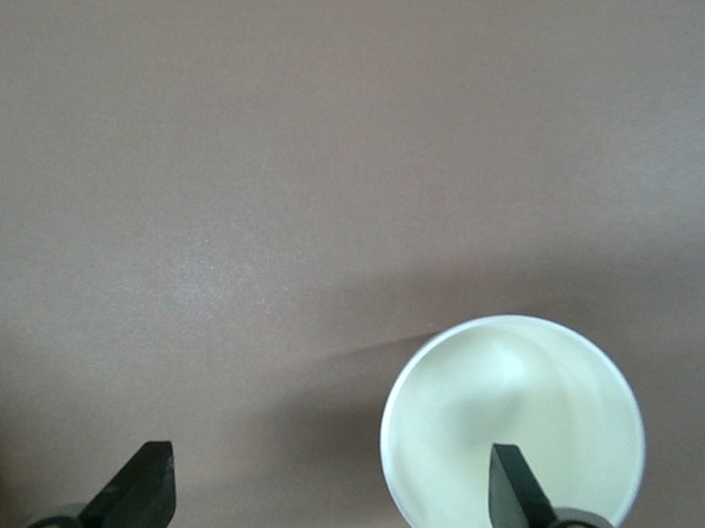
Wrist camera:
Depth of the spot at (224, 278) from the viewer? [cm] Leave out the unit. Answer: 24.6
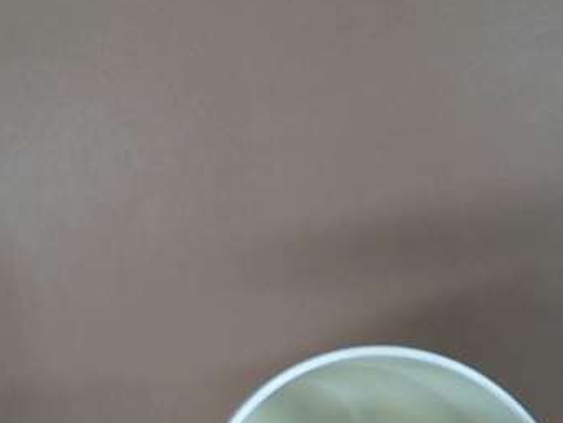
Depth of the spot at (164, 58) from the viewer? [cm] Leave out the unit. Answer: 33.4
